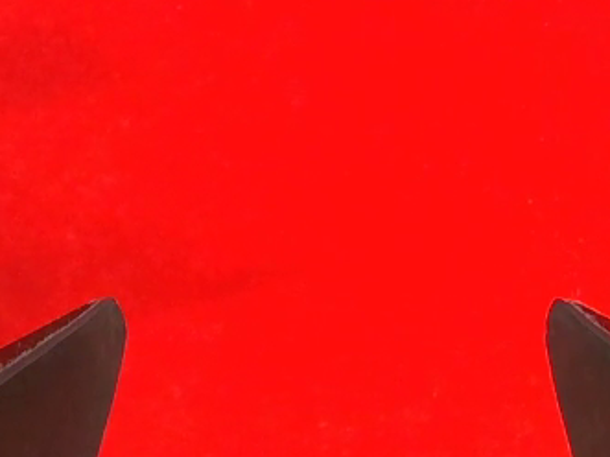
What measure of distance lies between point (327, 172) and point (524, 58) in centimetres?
7.2

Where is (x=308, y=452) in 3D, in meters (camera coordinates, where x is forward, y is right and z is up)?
(0.226, 0.001, -0.070)

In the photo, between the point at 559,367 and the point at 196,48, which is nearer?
the point at 559,367

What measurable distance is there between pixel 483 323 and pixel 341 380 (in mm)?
49

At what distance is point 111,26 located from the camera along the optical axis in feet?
0.68

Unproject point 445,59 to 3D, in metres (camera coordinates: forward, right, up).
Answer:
(0.221, 0.043, 0.052)

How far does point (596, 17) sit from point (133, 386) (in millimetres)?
184

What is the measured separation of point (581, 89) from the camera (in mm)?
227

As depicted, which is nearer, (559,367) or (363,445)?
(559,367)

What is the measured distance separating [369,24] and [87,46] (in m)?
0.08

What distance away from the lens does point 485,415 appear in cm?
23.3

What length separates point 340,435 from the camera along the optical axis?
0.23 meters

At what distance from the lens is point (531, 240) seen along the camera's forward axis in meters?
0.23

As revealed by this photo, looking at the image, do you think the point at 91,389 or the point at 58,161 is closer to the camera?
the point at 91,389

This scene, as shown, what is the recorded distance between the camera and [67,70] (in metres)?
0.21

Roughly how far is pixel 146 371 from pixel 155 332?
0.01 m

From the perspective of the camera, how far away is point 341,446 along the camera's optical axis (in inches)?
8.95

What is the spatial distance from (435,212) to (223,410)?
0.292ft

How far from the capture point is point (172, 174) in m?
0.21

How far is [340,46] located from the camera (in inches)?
8.52

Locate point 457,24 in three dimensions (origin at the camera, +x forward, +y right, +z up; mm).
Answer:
(220, 47, 63)
